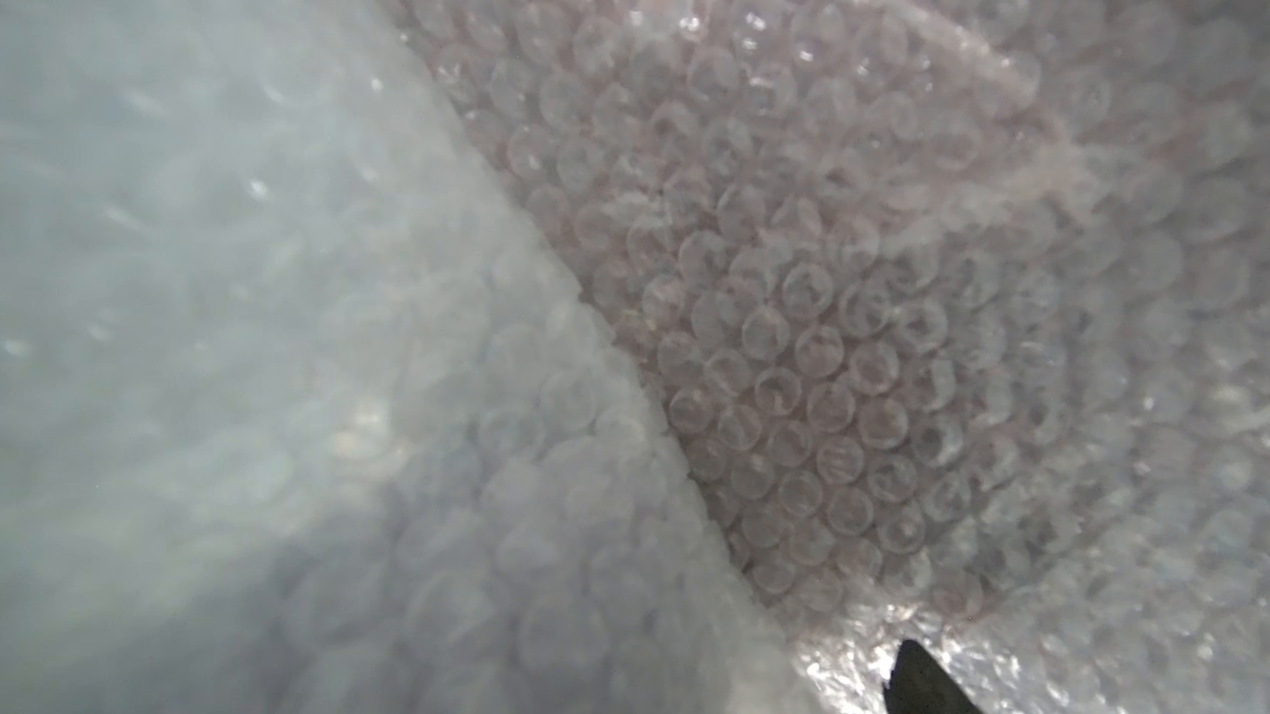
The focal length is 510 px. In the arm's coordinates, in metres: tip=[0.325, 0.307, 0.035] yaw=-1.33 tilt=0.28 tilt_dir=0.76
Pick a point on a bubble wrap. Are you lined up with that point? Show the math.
Bubble wrap: pixel (995, 212)
Where the gripper would land: (726, 607)
Gap right in the image ≈ 0.045 m
Gap up in the image ≈ 0.077 m
Image right, in the arm's axes = (cos(yaw), sin(yaw)) = (cos(-1.33), sin(-1.33)) = (0.238, -0.971)
Image up, in the arm's axes = (-sin(yaw), cos(yaw)) = (0.971, 0.238)
Move = gap right × image right + gap up × image up = 0.045 × (0.238, -0.971) + 0.077 × (0.971, 0.238) = (0.085, -0.025) m
New position = tip + move = (0.325, 0.307) + (0.085, -0.025) = (0.410, 0.282) m
Length of the move = √(0.085² + (-0.025)²) = 0.089 m
Lined up (within 0.02 m)? 0.089 ≥ 0.02, so no
